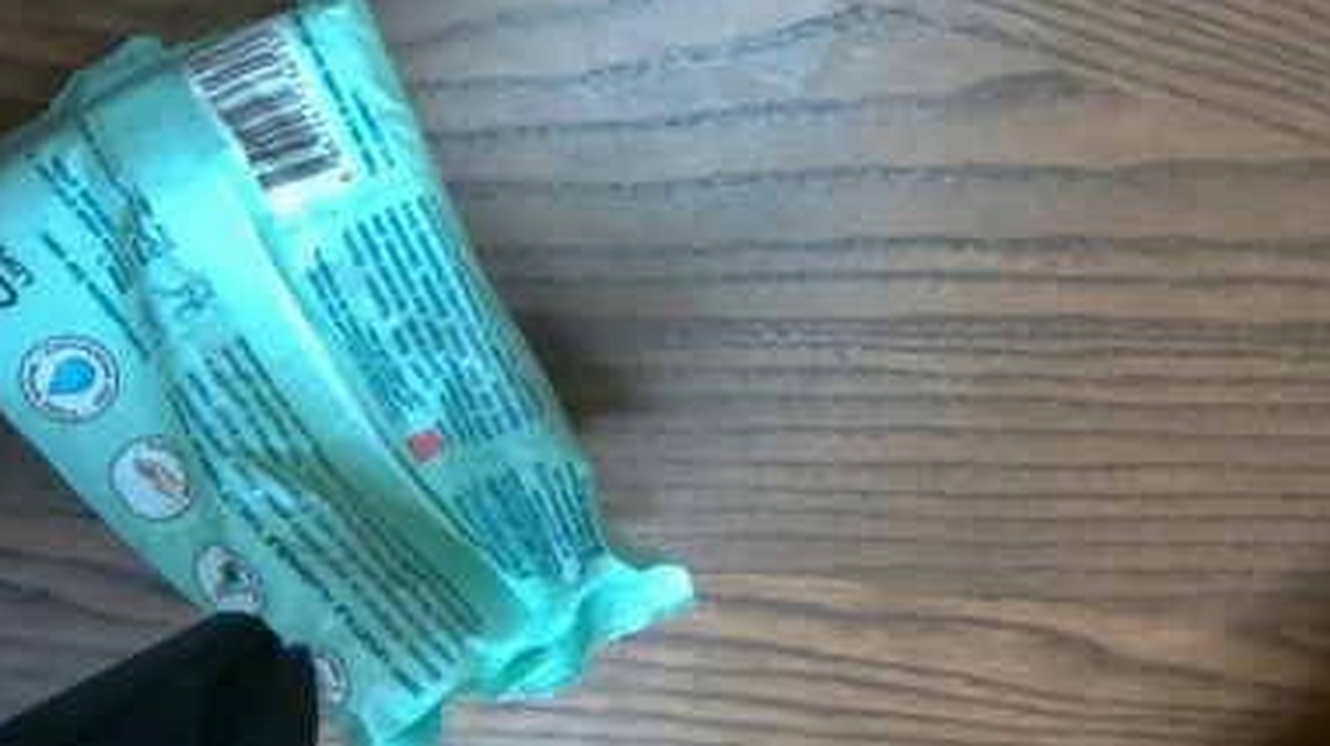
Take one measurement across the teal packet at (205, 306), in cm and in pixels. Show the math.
Real size ≈ 11.8 cm
Endpoints: (77, 75), (440, 730)
Size in the image = sqrt((440 - 77)^2 + (730 - 75)^2) = 749 px
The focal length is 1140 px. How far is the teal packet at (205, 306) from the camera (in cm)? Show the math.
Depth = focal length * real size / size in the image = 1140 * 11.8 / 749 = 18.0 cm
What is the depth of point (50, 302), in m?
0.16
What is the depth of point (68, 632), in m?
0.20
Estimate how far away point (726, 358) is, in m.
0.23
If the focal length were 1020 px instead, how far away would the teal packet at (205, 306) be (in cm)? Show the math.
Depth = focal length * real size / size in the image = 1020 * 11.8 / 749 = 16.1 cm
